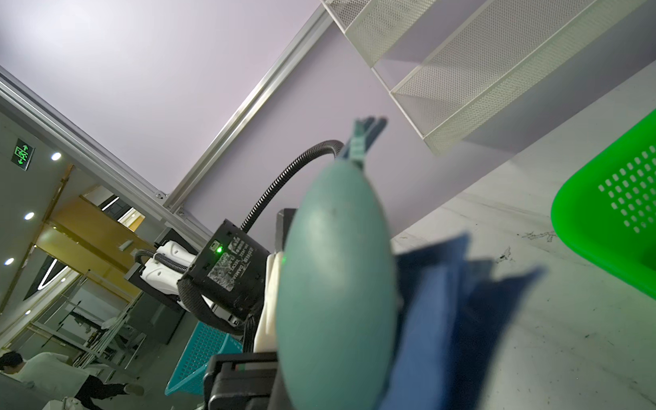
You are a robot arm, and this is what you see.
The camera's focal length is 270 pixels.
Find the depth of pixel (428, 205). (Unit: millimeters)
607
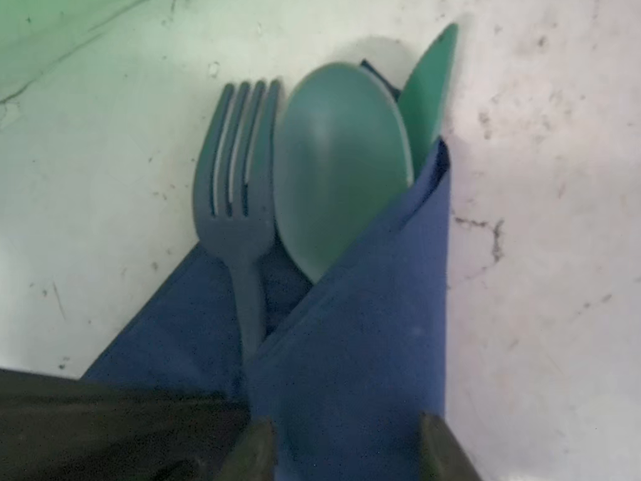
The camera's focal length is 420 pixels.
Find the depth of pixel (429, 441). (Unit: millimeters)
86
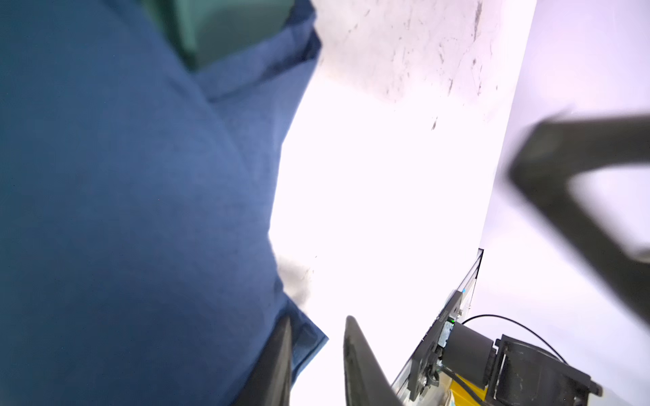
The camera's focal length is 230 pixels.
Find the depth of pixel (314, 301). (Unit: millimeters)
110
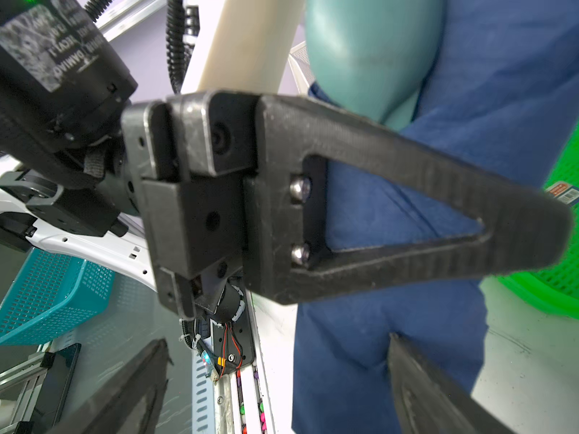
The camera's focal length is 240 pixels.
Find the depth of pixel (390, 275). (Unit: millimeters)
76
